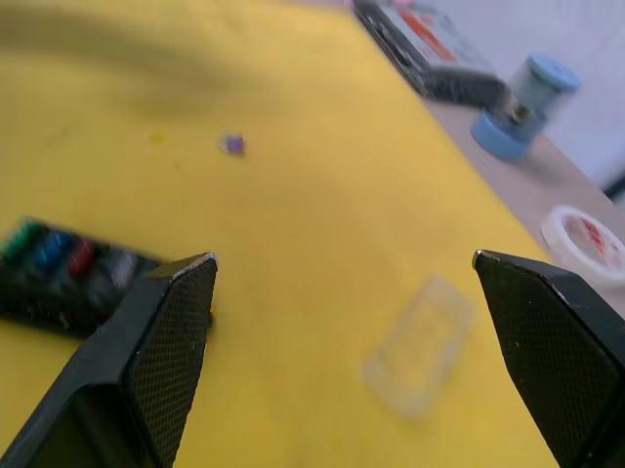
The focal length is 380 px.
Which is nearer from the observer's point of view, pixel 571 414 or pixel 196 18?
pixel 571 414

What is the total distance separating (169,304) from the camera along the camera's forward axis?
71 mm

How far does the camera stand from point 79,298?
0.159 metres

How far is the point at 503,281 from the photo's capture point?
3.52 inches

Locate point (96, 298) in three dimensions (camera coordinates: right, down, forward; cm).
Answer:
(-9.5, 2.9, 16.1)

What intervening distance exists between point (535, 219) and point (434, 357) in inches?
10.54

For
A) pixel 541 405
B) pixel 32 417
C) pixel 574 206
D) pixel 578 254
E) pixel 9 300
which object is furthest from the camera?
pixel 574 206

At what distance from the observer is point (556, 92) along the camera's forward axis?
44.4cm

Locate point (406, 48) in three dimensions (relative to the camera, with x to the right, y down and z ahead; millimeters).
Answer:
(127, -263, 543)

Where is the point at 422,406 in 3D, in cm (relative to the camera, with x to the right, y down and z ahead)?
(5.6, 9.3, 20.3)

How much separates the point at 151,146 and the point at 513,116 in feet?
1.374

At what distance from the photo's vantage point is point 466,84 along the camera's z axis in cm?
54.4

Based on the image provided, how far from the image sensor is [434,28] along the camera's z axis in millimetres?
619

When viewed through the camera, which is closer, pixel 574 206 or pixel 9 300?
pixel 9 300

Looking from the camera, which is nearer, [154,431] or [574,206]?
[154,431]

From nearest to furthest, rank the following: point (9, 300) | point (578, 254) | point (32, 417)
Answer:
point (32, 417), point (9, 300), point (578, 254)

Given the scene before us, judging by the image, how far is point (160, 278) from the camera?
75 millimetres

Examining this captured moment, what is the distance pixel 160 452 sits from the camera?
6.5 centimetres

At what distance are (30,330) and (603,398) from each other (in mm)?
214

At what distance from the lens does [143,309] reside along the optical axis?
6.7 cm

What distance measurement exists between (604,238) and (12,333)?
517 mm

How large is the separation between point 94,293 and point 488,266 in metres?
0.155

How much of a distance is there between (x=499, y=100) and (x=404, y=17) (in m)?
0.236
